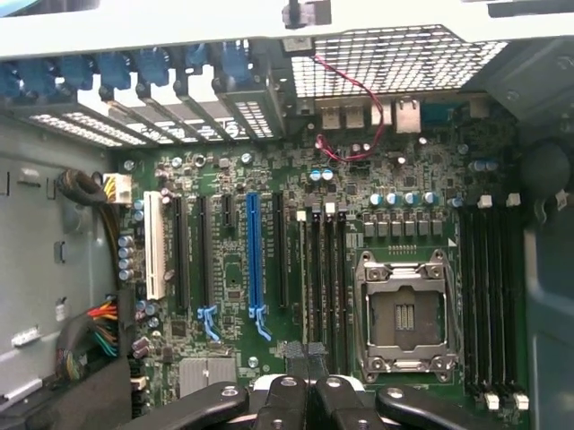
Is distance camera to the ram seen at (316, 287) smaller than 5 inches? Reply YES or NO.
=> NO.
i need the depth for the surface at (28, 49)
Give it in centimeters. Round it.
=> 15 centimeters.
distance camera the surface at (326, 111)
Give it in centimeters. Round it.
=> 27 centimeters.
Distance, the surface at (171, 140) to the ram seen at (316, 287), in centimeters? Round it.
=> 16 centimeters.
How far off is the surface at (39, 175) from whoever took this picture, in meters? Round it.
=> 0.23 meters.
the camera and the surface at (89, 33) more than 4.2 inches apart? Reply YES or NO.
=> YES.
